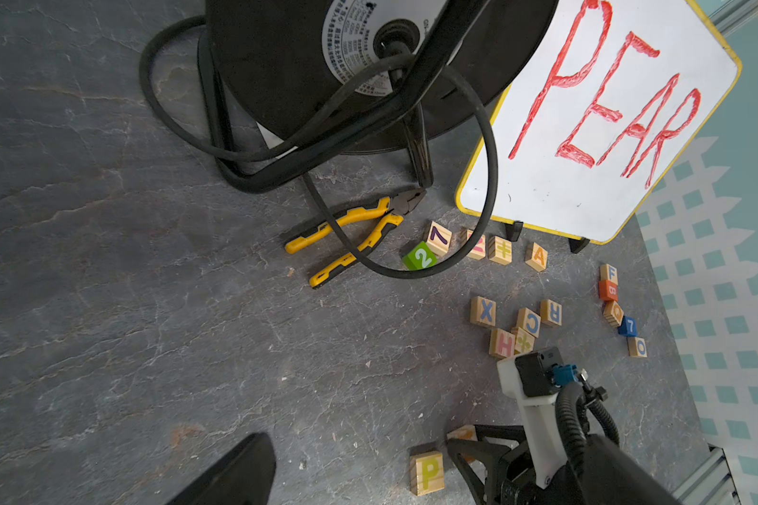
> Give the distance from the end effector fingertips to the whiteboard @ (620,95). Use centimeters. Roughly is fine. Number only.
44
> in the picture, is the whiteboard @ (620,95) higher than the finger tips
yes
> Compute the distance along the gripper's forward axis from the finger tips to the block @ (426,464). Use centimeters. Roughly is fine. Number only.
13
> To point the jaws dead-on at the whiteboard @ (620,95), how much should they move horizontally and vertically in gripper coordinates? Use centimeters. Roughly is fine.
23 right / 9 up
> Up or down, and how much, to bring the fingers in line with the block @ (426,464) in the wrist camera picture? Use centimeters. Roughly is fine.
20 down
